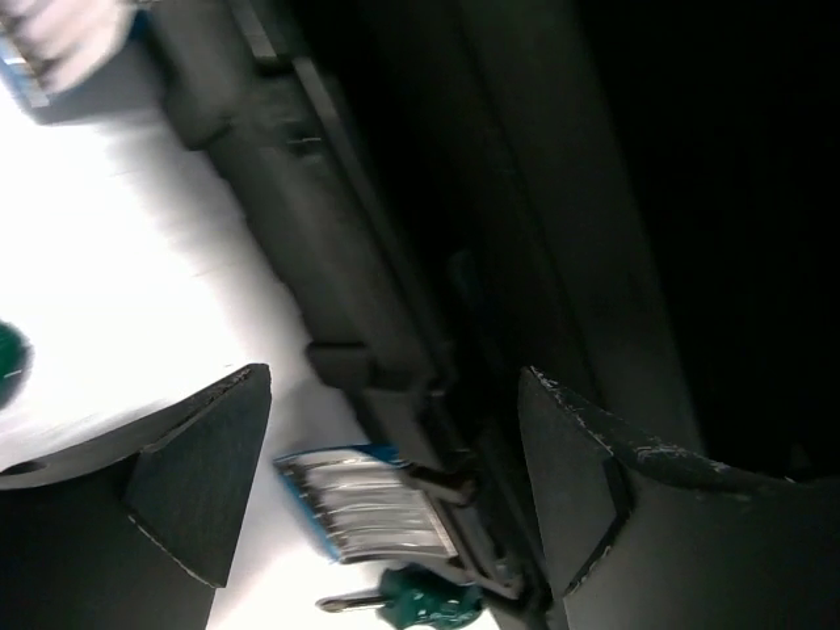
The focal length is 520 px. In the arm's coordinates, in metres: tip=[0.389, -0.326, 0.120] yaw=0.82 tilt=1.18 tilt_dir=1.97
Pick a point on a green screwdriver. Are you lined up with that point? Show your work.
Green screwdriver: at (412, 597)
Where the gripper would land if it went straight down: (234, 378)
Gap right in the image ≈ 0.092 m
Gap up in the image ≈ -0.111 m
Image right, in the arm's axes = (cos(yaw), sin(yaw)) = (cos(0.82), sin(0.82)) = (0.682, 0.731)
Image up, in the arm's axes = (-sin(yaw), cos(yaw)) = (-0.731, 0.682)
Move = gap right × image right + gap up × image up = 0.092 × (0.682, 0.731) + (-0.111) × (-0.731, 0.682) = (0.144, -0.008) m
New position = tip + move = (0.389, -0.326) + (0.144, -0.008) = (0.533, -0.334) m
Length of the move = √(0.144² + (-0.008)²) = 0.144 m
Lined up (within 0.02 m)? 0.144 ≥ 0.02, so no
